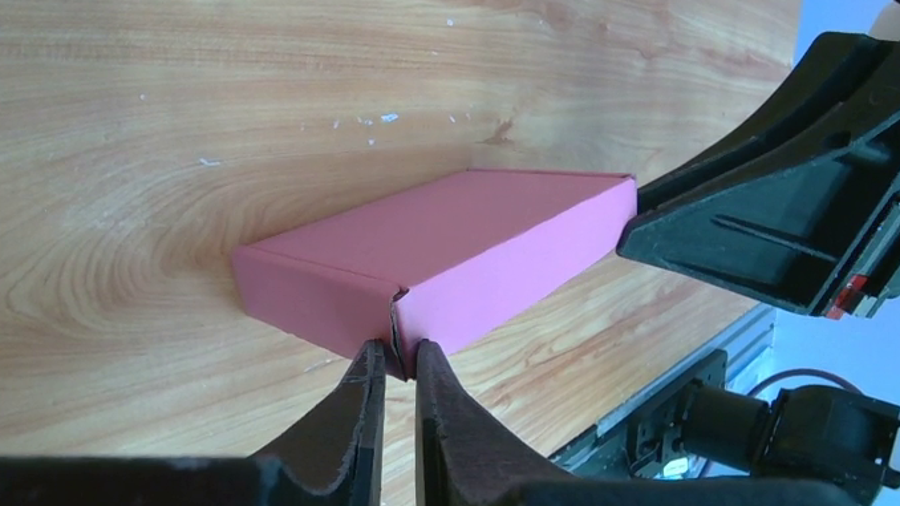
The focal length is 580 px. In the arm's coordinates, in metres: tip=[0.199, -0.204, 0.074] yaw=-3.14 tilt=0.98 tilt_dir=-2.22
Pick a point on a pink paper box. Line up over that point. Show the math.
Pink paper box: at (428, 264)
Where the gripper would land: (258, 305)
Error right in the image ≈ 0.009 m
Error up in the image ≈ 0.022 m
Image right, in the arm's axes = (cos(yaw), sin(yaw)) = (cos(-3.14), sin(-3.14)) = (-1.000, -0.002)
Image up, in the arm's axes = (-sin(yaw), cos(yaw)) = (0.002, -1.000)
Move = error right × image right + error up × image up = 0.009 × (-1.000, -0.002) + 0.022 × (0.002, -1.000) = (-0.009, -0.022) m
New position = tip + move = (0.199, -0.204) + (-0.009, -0.022) = (0.190, -0.226) m
Length of the move = √((-0.009)² + (-0.022)²) = 0.024 m
Lined up already (within 0.02 m)? 0.024 ≥ 0.02, so no
